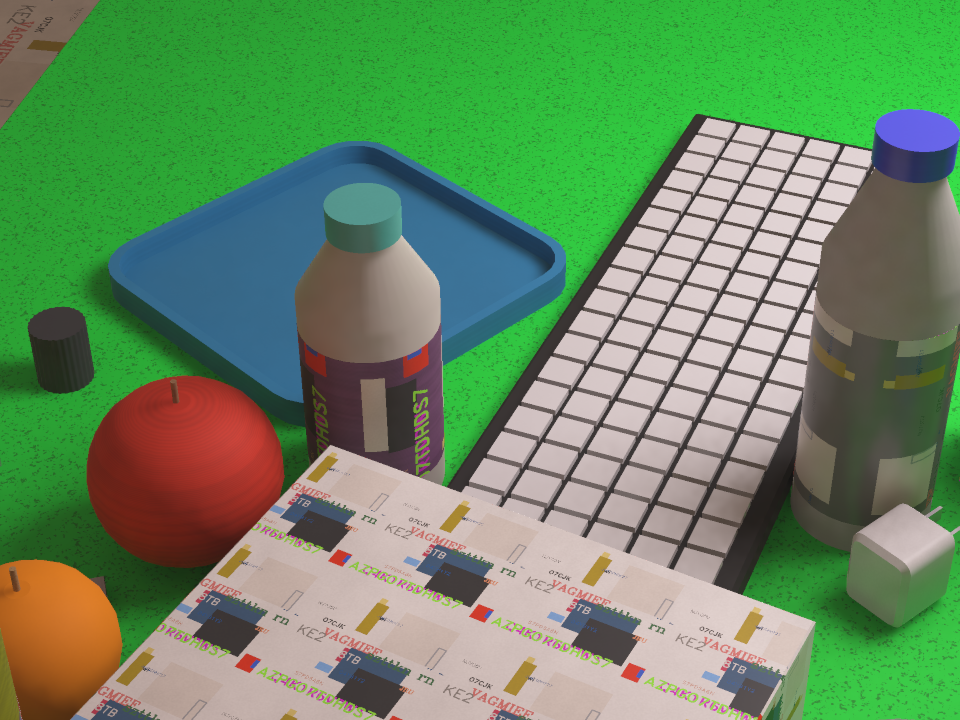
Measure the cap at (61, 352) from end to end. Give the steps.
True span ≈ 3.9 cm
Edges: (53, 308), (69, 392)
Span in pixels = √((69 − 53)² + (392 − 308)²) = 86 px
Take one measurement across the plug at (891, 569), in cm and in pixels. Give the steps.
True span ≈ 4.6 cm
Edges: (852, 598), (946, 530)
Span in pixels = √((946 − 852)² + (598 − 530)²) = 116 px
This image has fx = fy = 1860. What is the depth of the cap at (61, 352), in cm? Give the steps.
Depth = focal length × true span ÷ span in pixels = 1860 × 3.9 ÷ 86 = 84.3 cm
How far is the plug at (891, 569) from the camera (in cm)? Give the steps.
Depth = focal length × true span ÷ span in pixels = 1860 × 4.6 ÷ 116 = 73.8 cm
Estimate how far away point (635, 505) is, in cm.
76.0
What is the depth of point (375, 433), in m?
0.75
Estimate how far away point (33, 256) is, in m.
0.94
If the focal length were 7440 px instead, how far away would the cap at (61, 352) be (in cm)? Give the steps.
Depth = focal length × true span ÷ span in pixels = 7440 × 3.9 ÷ 86 = 337.4 cm
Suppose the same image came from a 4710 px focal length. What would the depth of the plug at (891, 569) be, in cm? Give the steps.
Depth = focal length × true span ÷ span in pixels = 4710 × 4.6 ÷ 116 = 186.8 cm
